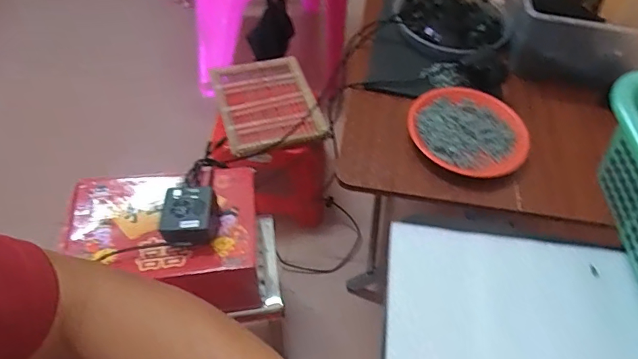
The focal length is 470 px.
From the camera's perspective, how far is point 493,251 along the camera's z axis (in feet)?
1.281

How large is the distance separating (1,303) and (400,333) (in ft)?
0.859

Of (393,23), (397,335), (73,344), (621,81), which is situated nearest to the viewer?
(73,344)

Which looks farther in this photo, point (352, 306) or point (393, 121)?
point (352, 306)

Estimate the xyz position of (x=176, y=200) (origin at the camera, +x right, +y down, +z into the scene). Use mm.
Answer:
(-214, 31, 718)

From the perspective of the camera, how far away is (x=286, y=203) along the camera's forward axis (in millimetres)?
1162

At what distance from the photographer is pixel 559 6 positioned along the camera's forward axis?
865 mm

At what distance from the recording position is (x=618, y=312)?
0.360 metres

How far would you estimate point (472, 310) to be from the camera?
362mm

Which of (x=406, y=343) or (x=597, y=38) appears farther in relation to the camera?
(x=597, y=38)

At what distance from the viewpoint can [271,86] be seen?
119.4cm

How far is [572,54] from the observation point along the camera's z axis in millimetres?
824

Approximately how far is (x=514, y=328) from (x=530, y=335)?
0.040ft

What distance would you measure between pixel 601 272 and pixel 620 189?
3.12 inches

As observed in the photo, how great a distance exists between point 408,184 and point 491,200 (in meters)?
0.137

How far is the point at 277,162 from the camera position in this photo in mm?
1099

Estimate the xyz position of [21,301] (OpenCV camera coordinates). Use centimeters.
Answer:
(-18.2, 7.5, 29.7)

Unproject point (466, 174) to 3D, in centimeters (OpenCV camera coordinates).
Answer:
(23.2, -0.8, 72.0)

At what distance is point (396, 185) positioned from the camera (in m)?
0.705

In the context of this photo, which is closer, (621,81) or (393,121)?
(621,81)

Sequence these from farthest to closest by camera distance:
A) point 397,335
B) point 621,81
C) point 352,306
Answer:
point 352,306 → point 621,81 → point 397,335

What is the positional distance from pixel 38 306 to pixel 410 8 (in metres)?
0.890

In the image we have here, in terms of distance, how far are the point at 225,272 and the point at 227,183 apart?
0.551 feet
